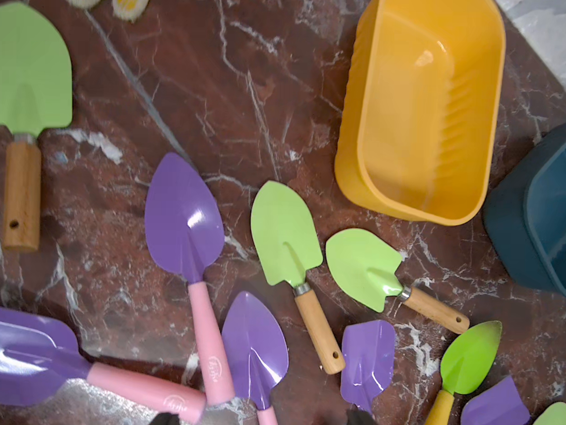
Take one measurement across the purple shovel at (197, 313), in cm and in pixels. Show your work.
Real size ≈ 21.1 cm
Endpoints: (171, 153), (212, 404)
Size in the image = sqrt((212 - 171)^2 + (404 - 153)^2) = 254 px
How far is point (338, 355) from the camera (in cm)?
30.3
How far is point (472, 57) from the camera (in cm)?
36.3
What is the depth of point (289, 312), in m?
0.33
